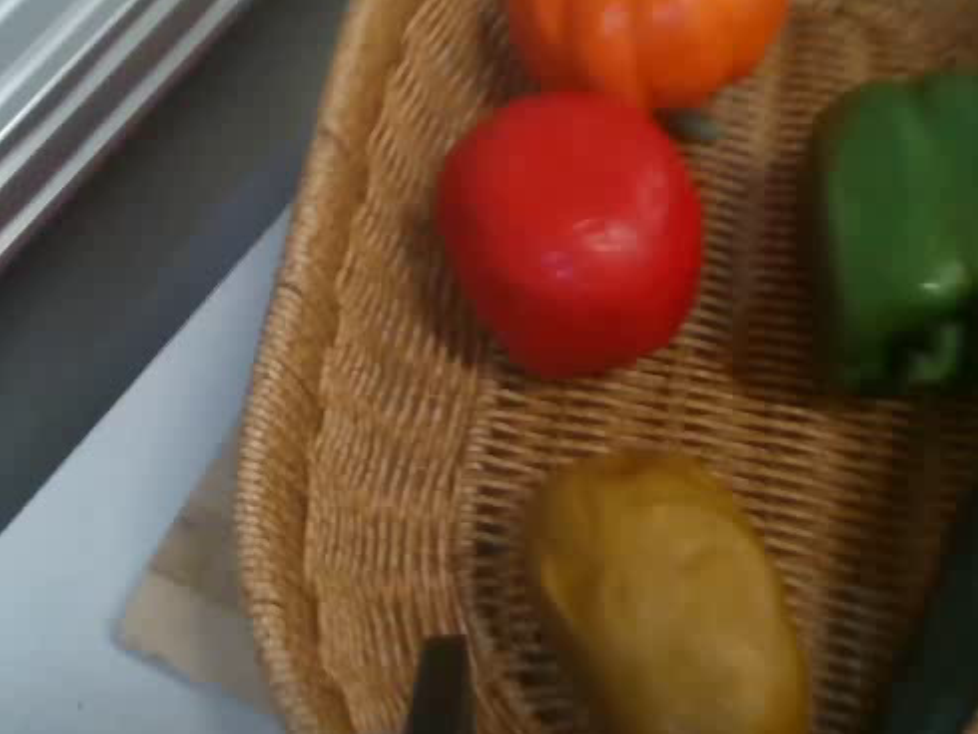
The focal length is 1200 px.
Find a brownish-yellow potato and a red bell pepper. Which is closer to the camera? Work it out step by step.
Brownish-yellow potato: at (669, 627), depth ≈ 27.9 cm
Red bell pepper: at (569, 228), depth ≈ 31.2 cm
Comparison: 27.9 < 31.2
Closer to the camera: brownish-yellow potato
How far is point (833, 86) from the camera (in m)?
0.398
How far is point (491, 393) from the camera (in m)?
0.360
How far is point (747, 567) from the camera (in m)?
0.286
